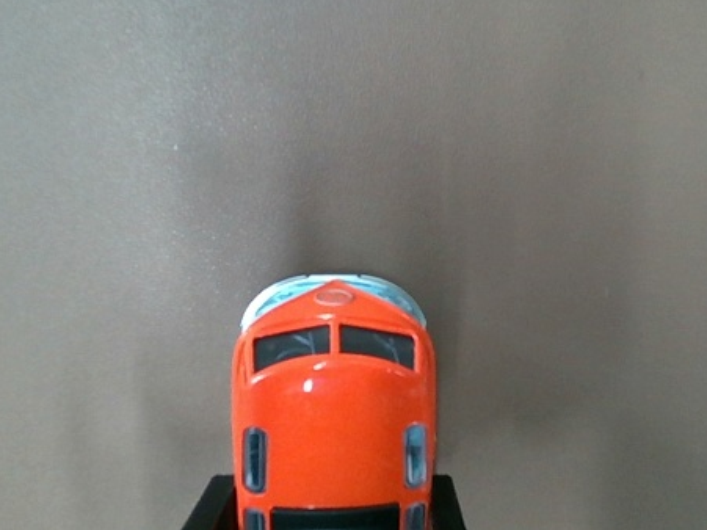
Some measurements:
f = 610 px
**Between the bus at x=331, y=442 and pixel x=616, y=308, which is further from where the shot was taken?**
Pixel x=616, y=308.

